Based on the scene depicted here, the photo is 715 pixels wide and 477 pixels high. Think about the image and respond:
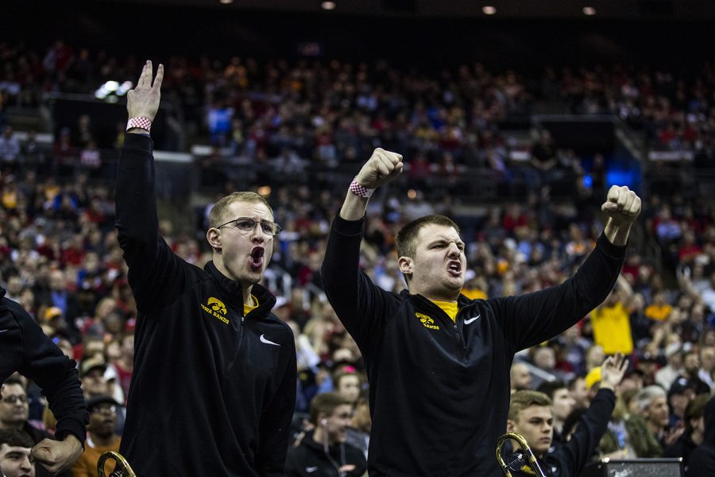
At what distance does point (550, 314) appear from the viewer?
394cm

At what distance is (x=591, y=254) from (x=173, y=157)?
1546 cm

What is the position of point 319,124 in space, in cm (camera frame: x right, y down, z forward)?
(-82, -248, 2134)

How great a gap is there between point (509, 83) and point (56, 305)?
17.5 metres

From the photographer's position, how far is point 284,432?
370 cm

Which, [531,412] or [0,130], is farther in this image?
[0,130]

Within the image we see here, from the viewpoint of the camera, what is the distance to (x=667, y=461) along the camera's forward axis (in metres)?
4.63

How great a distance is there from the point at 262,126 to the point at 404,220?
4620mm

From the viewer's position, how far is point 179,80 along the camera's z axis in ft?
74.7

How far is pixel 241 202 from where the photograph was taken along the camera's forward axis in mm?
3807

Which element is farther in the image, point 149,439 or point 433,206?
point 433,206

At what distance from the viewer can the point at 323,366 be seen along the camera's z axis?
30.2 feet

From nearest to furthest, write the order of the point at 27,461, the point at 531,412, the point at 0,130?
the point at 27,461
the point at 531,412
the point at 0,130

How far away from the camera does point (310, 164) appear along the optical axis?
18.2m

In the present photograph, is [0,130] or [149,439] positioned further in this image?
[0,130]

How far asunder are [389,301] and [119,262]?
9124 mm

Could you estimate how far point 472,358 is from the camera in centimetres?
372

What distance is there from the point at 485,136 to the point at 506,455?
18905 millimetres

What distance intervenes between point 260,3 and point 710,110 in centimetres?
1180

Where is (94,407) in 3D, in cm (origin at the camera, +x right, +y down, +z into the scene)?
(-148, 95, 551)

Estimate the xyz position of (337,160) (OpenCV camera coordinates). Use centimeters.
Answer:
(-39, -149, 1892)

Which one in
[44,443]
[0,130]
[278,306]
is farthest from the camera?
[0,130]

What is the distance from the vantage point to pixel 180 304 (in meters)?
3.51
